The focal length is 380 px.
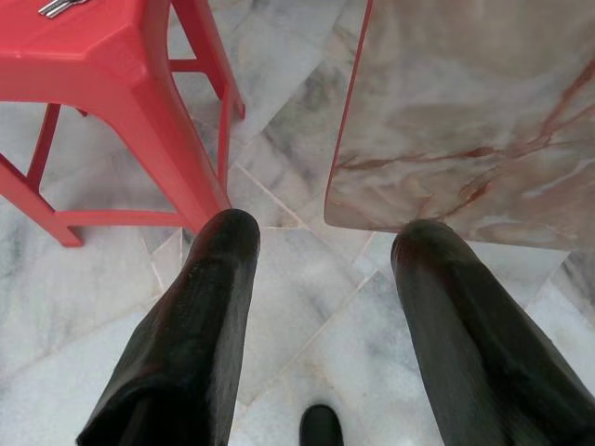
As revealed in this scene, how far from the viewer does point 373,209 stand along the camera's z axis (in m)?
0.427

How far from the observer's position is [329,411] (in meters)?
0.625

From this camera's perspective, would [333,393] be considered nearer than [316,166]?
Yes

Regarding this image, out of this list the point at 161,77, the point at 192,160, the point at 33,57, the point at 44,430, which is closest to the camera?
the point at 33,57

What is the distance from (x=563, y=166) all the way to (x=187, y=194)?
1.401 feet

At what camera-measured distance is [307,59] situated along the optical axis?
0.885m

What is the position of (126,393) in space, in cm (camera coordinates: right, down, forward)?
(-4.1, 4.0, 9.0)

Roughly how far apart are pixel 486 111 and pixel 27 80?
1.226ft

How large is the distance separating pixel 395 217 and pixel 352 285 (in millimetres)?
289

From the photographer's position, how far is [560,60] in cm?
21.7

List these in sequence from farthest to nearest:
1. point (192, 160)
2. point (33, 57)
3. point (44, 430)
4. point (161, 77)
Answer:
1. point (44, 430)
2. point (192, 160)
3. point (161, 77)
4. point (33, 57)

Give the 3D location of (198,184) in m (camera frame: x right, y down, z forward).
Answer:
(-0.138, -0.056, 0.517)

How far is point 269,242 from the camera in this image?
728 mm

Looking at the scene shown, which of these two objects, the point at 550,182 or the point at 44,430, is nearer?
the point at 550,182

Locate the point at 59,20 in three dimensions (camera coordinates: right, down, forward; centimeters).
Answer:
(-20.0, -17.2, 31.4)

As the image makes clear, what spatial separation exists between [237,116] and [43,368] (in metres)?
0.594

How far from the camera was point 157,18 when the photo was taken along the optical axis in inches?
14.36

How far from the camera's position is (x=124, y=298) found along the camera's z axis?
2.256 ft

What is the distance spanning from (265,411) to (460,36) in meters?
0.606

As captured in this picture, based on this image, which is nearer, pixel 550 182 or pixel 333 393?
pixel 550 182

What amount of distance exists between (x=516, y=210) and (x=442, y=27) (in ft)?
0.848

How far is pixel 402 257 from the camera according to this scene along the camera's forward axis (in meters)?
0.144

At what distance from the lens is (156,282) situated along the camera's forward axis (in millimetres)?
698
